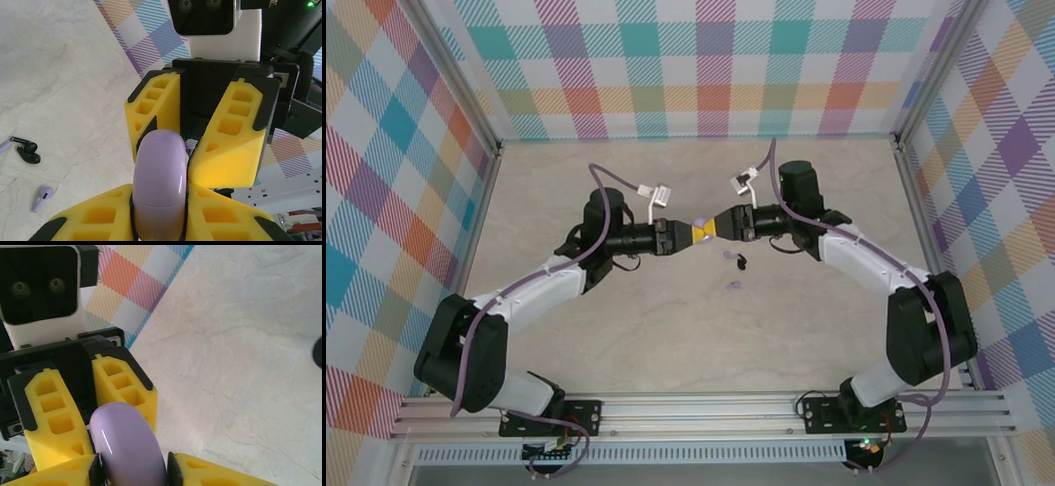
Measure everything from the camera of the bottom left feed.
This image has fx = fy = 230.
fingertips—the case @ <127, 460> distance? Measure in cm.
1.3 cm.
